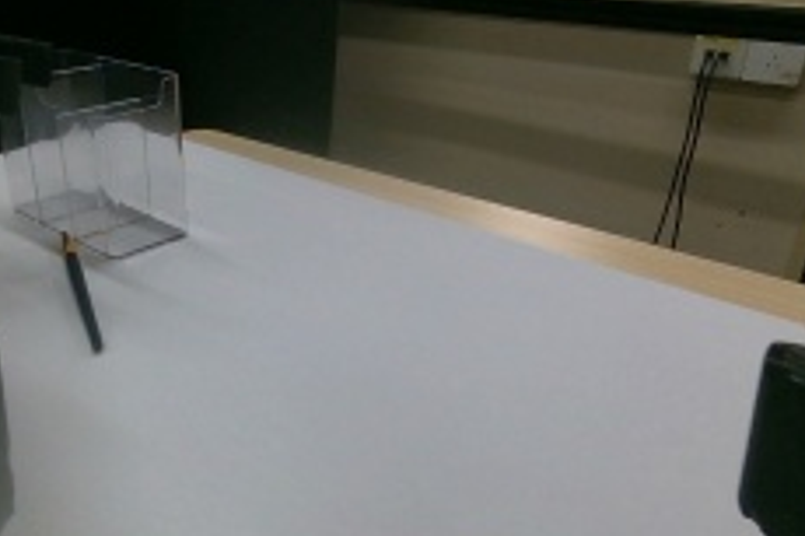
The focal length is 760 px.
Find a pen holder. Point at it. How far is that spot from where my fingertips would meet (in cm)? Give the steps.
Where the fingertips would meet: at (362, 373), depth ≈ 11.2 cm
Pen holder: at (89, 141), depth ≈ 42.4 cm
Forward = object depth - fingertip depth = 42.4 - 11.2 = 31.2 cm
Right of the fingertips ≈ -12.8 cm
Down from the fingertips ≈ -10.6 cm
Distance = √(forward² + right² + down²) = √(31.2² + (-12.8)² + (-10.6)²) = 35.4 cm
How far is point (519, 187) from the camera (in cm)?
167.1
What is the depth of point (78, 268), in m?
0.436
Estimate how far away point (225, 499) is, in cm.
27.3
